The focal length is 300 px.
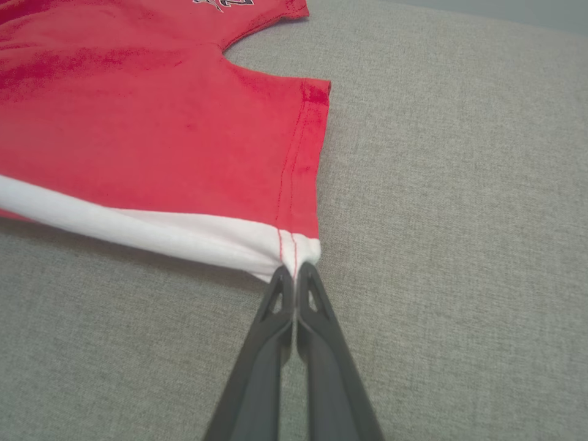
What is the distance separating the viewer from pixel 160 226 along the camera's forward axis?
0.474ft

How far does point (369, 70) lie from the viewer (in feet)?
0.79

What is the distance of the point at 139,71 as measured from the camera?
21.6cm

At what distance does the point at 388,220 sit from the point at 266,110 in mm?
103

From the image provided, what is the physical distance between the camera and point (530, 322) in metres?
0.14

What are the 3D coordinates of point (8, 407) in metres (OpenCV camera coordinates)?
(-0.132, 0.086, 0.125)

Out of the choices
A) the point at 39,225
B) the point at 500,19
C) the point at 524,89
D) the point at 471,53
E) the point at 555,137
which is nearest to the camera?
the point at 39,225

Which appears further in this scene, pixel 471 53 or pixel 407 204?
pixel 471 53

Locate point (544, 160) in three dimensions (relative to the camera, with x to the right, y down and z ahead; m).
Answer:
(0.158, -0.038, 0.192)

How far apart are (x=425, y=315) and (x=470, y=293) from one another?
2.6 centimetres

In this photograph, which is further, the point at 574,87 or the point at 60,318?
the point at 574,87

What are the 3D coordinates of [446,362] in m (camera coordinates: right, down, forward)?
(0.068, 0.063, 0.130)

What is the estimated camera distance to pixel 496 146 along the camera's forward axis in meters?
0.20

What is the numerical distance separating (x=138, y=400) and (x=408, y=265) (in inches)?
5.58

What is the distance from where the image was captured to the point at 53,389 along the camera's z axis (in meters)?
0.13

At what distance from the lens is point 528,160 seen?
19.2cm

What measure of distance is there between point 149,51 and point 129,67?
1.9 cm

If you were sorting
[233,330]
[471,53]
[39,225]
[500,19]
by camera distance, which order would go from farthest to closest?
[500,19]
[471,53]
[39,225]
[233,330]

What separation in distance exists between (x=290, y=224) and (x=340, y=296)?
43mm

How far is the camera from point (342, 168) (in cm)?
18.6

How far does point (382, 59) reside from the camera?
9.79 inches

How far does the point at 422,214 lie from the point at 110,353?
17.4 cm

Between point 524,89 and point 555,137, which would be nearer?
point 555,137
